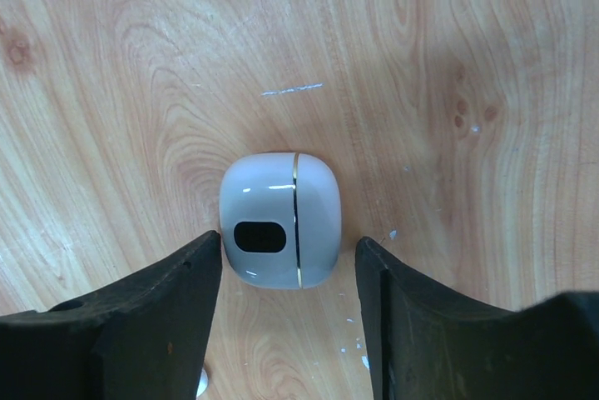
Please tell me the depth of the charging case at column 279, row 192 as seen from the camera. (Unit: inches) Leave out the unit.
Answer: 4.8
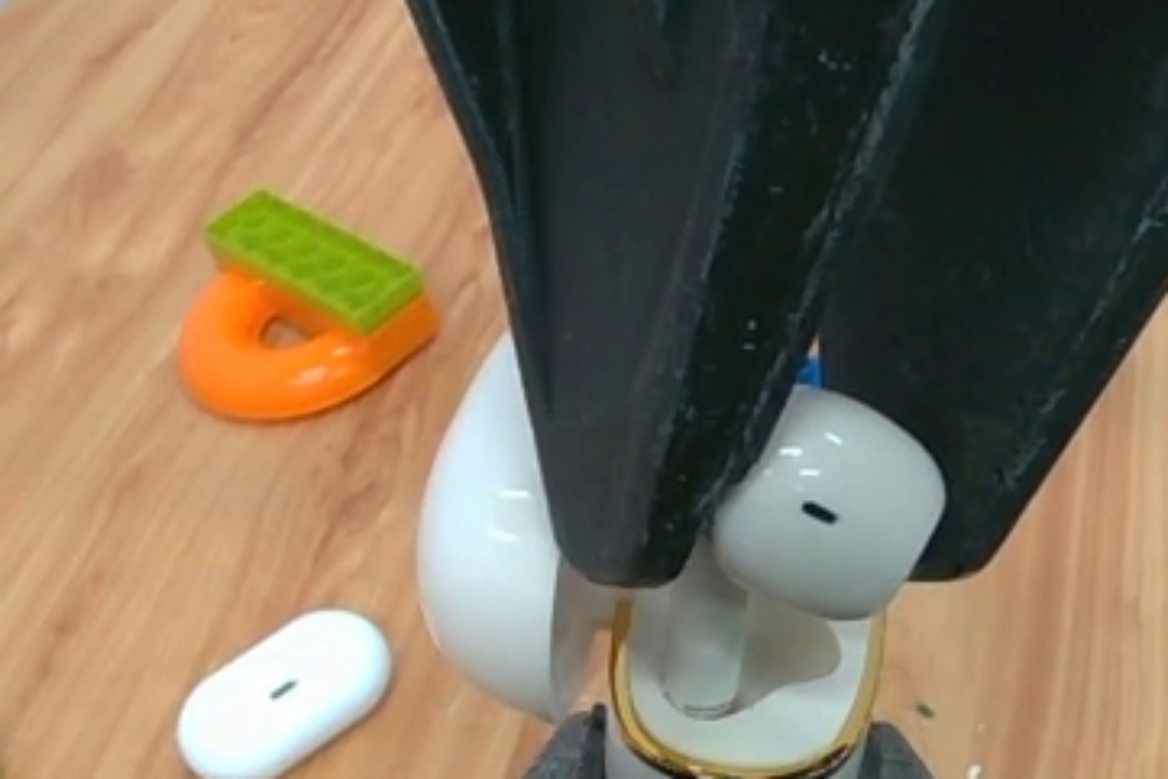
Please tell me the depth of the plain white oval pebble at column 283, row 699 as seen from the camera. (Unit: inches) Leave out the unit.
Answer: 16.3
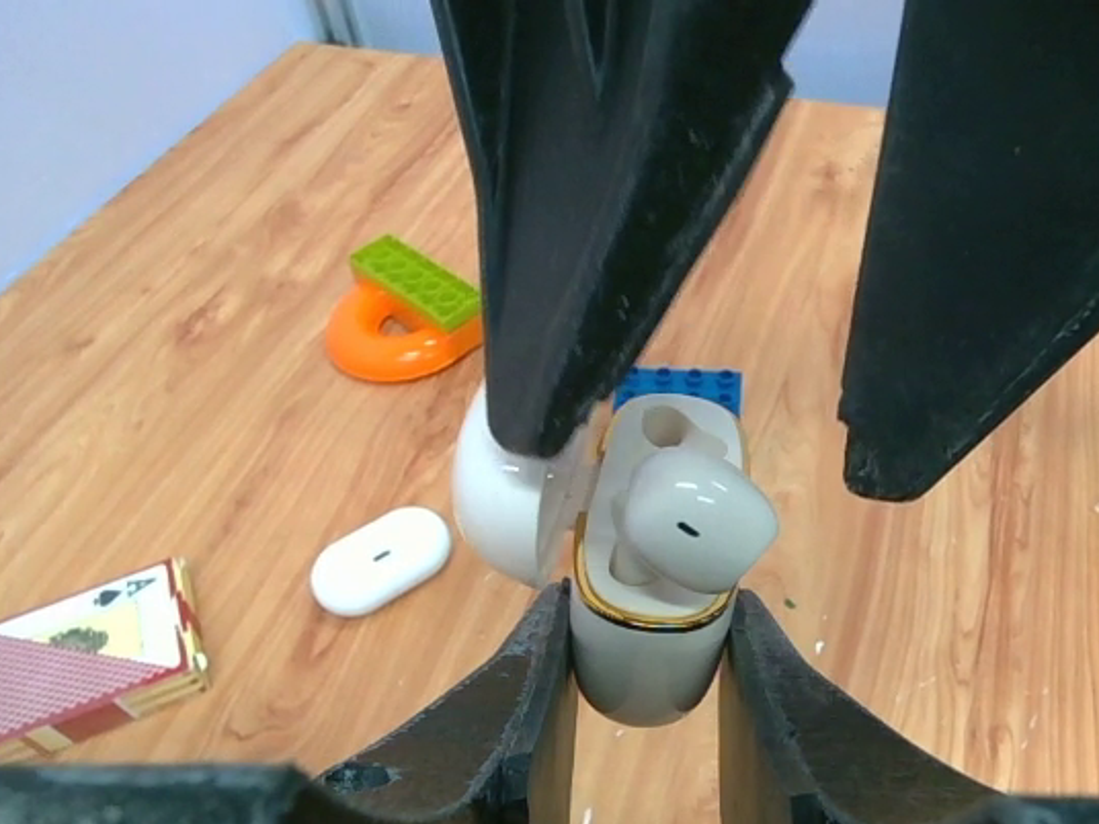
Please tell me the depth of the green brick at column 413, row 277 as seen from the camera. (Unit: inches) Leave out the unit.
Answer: 20.7
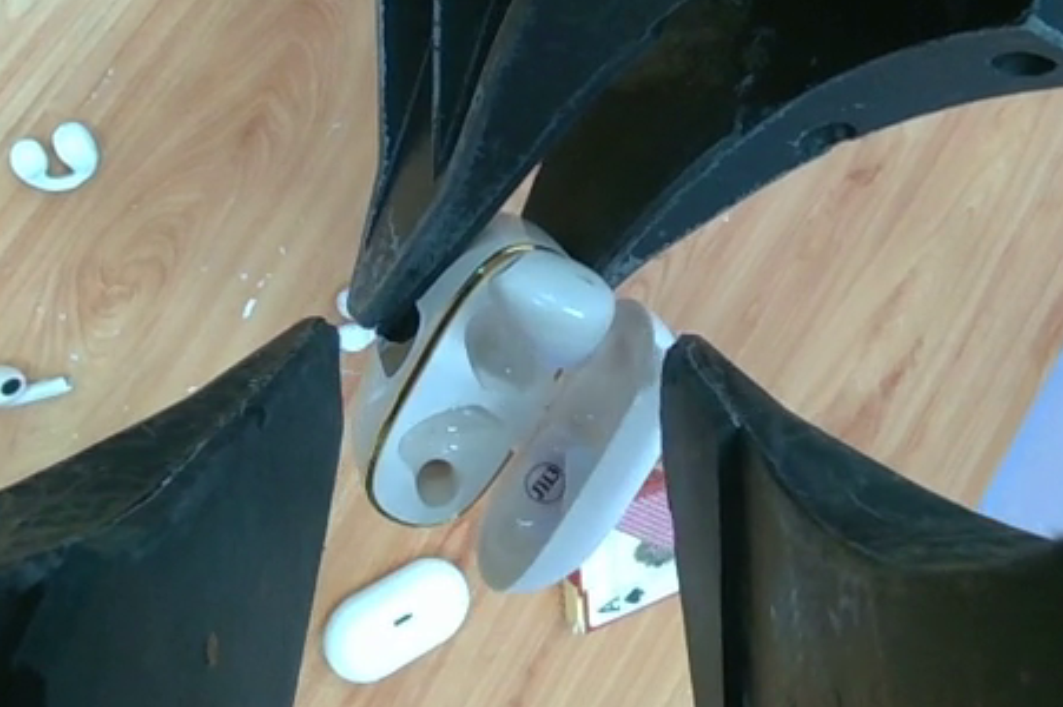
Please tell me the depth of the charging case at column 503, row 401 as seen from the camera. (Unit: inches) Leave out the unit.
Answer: 6.5
